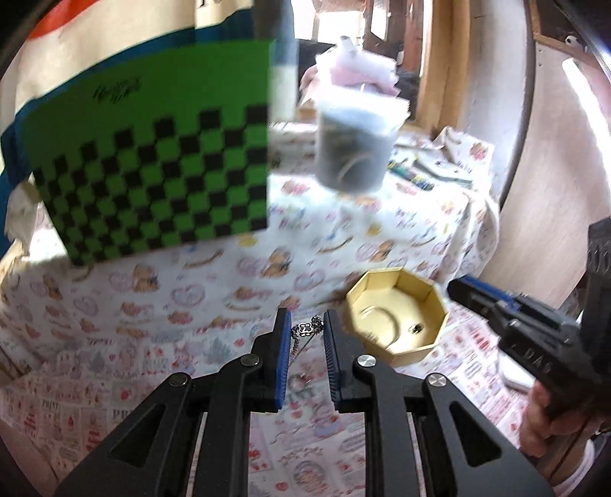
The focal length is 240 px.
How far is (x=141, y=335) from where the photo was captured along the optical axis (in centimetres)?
22.8

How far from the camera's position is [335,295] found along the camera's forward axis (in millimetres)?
300

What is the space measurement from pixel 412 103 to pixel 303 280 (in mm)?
396

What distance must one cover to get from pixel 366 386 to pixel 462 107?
18.53 inches

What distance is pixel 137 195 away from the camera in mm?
117

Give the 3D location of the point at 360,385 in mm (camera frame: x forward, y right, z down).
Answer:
(66, 18, 42)

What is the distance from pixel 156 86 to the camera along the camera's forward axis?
0.263ft

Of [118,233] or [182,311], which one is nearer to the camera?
[118,233]

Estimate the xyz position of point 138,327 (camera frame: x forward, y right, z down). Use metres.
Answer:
(0.217, -0.196, 0.085)

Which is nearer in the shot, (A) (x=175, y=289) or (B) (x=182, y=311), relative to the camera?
(A) (x=175, y=289)

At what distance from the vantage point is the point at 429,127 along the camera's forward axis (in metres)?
0.351

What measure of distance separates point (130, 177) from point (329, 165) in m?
0.176

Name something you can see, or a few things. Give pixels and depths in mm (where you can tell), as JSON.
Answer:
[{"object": "gold octagonal box", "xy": [398, 317], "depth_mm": 278}, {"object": "ring", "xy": [416, 327]}, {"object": "silver chain bracelet", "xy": [306, 328]}]

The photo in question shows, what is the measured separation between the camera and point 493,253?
321 mm

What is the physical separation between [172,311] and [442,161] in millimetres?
456

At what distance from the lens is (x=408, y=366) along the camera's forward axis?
232mm

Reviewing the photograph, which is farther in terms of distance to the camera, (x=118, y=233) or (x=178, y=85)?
(x=118, y=233)

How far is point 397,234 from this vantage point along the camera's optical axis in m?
0.258
